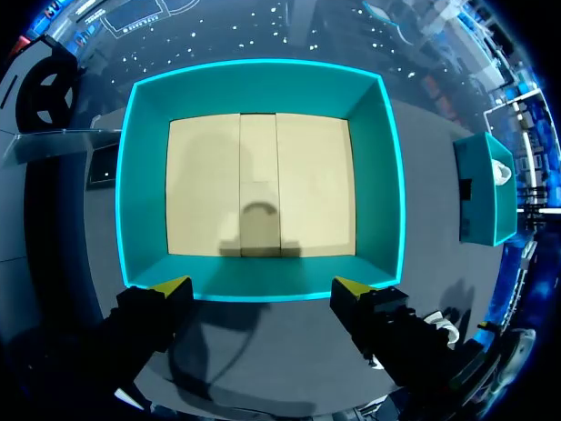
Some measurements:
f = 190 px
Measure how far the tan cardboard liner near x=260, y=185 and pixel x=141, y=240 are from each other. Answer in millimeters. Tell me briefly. The tan cardboard liner near x=260, y=185 and pixel x=141, y=240 are 216mm apart.
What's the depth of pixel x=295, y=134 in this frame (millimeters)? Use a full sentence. The distance from the camera to pixel x=295, y=134 comes out to 331mm.
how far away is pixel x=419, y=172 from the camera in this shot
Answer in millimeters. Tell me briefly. The distance between the lens and pixel x=419, y=172 is 364mm.
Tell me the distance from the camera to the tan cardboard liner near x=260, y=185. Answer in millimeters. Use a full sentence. In camera coordinates, the tan cardboard liner near x=260, y=185 has a depth of 328mm.
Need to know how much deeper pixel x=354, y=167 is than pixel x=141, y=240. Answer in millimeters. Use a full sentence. The depth of pixel x=354, y=167 minus the depth of pixel x=141, y=240 comes out to 111mm.
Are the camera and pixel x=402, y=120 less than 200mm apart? no
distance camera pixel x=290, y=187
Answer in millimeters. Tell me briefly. Pixel x=290, y=187 sits 332mm from the camera.
